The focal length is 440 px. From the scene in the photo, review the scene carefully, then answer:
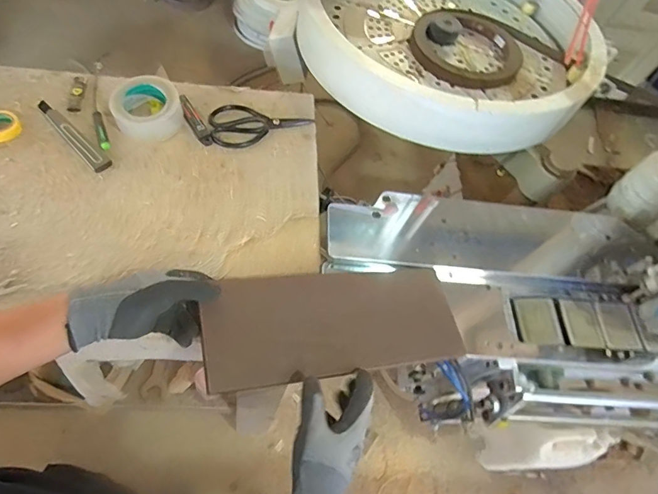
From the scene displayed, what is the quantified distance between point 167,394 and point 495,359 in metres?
0.847

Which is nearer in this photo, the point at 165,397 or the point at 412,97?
the point at 412,97

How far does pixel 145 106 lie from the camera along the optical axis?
30.64 inches

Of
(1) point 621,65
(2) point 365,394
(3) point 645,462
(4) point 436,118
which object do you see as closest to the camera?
(2) point 365,394

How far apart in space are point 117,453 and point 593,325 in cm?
134.9

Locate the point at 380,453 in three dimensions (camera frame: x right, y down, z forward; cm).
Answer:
(16.7, 68.0, 145.9)

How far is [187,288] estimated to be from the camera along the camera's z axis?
503 millimetres

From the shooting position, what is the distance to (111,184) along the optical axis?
0.690 m

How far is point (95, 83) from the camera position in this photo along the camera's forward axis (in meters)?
0.789

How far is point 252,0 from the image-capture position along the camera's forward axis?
214.9 centimetres

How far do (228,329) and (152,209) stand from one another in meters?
0.273

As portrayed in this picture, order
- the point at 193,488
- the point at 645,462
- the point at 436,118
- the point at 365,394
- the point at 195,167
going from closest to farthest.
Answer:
the point at 365,394
the point at 195,167
the point at 436,118
the point at 193,488
the point at 645,462

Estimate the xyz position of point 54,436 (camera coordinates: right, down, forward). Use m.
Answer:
(-0.832, 0.573, 1.264)

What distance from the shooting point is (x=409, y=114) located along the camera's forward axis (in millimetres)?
915

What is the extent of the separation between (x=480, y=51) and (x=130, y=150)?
78.2 cm

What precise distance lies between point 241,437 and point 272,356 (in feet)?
3.482

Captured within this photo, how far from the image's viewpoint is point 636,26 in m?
1.923

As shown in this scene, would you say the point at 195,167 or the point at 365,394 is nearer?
the point at 365,394

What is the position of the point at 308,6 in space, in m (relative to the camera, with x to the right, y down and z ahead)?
(-0.047, -0.522, 0.948)

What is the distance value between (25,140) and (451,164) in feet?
3.593

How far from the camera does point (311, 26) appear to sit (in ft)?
3.154

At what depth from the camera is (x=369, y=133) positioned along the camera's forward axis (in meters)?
2.047

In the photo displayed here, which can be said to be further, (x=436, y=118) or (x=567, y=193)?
(x=567, y=193)
